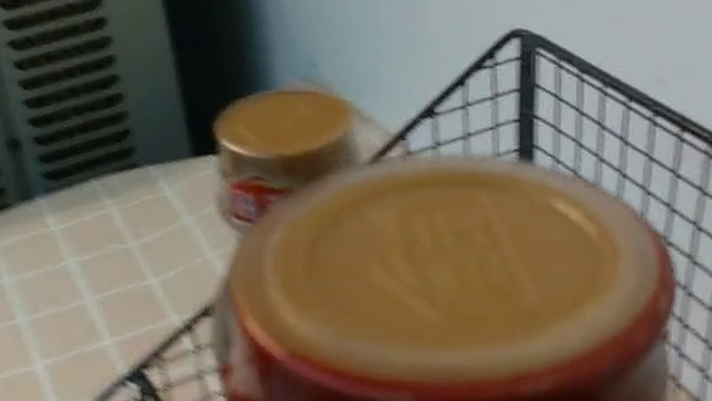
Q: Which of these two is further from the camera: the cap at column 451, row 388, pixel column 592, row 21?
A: pixel column 592, row 21
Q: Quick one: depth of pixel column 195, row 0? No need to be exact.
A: Around 119 cm.
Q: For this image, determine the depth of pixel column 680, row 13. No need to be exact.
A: I'd say 52 cm.
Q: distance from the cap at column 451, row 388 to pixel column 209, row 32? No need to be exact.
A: Roughly 114 cm.
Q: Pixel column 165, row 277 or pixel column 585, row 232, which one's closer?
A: Pixel column 585, row 232.
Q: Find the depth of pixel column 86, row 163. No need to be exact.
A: Its depth is about 101 cm.
